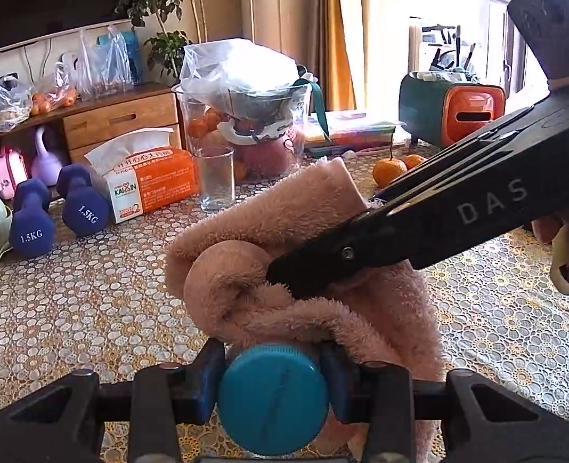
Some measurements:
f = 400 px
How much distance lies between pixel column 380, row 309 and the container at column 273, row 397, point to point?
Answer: 0.052 m
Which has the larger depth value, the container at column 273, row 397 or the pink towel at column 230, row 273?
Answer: The pink towel
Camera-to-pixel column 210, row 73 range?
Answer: 0.514 m
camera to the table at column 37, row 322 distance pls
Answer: 0.332 m
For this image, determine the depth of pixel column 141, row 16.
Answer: 1.528 m
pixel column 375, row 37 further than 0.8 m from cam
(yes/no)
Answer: Yes
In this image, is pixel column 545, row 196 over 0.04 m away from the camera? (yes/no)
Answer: Yes
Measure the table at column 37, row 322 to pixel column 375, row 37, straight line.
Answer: 1.769 m
